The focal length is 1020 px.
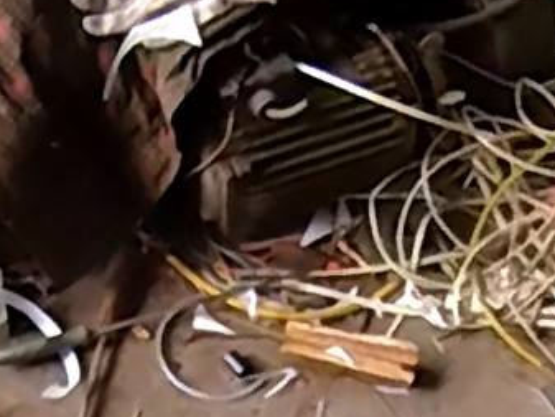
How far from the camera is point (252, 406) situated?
101.7 centimetres

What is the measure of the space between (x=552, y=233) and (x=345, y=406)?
30.4cm

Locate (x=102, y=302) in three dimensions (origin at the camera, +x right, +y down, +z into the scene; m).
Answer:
(-0.183, 0.099, 1.063)

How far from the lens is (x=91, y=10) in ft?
3.30

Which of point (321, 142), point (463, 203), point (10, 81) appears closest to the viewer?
point (10, 81)

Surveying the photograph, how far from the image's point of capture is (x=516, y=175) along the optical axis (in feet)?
3.76

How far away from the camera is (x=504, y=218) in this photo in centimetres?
113.0

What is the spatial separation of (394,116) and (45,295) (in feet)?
1.36

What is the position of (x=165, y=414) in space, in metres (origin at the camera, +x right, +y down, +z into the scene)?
(-0.111, 0.205, 1.008)

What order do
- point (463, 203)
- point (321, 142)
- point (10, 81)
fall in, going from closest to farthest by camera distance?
point (10, 81) → point (321, 142) → point (463, 203)

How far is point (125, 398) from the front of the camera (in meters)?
1.02

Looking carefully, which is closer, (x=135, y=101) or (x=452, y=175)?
(x=135, y=101)

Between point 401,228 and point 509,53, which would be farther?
point 509,53

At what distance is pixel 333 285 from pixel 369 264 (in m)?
0.06

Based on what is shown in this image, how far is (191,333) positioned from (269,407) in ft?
0.37

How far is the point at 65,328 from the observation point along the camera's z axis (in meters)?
1.06

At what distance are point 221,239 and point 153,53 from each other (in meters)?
0.23

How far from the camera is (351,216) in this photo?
44.83 inches

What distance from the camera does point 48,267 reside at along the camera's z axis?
1.06 metres

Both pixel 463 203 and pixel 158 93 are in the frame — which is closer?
pixel 158 93

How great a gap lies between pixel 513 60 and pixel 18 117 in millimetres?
574

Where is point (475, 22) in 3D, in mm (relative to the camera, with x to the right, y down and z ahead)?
(215, -204, 1157)

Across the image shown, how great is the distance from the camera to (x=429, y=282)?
108.9 cm
